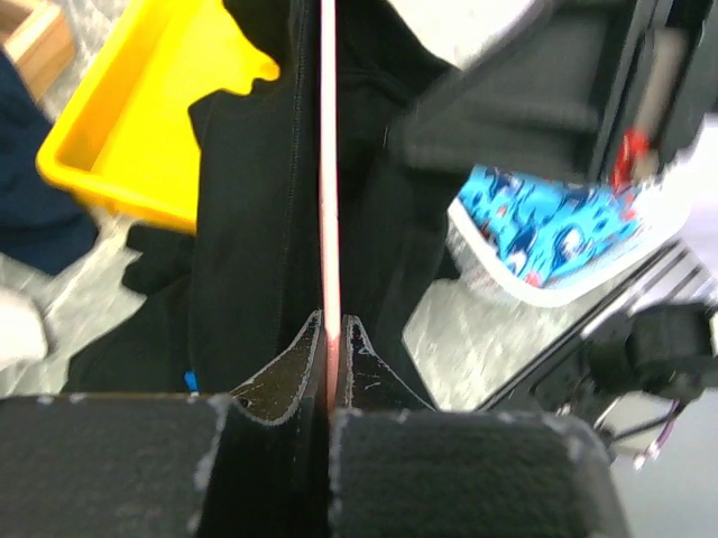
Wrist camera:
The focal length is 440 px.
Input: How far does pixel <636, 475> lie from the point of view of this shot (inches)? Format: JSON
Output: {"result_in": 18.8}
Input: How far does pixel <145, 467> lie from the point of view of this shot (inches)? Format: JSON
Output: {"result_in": 1.2}
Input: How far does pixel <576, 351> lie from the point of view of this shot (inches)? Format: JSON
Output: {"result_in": 19.8}
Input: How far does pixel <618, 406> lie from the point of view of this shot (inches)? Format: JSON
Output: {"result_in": 19.7}
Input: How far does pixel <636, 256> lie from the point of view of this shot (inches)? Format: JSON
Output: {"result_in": 18.9}
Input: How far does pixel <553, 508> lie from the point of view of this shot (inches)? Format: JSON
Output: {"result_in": 1.1}
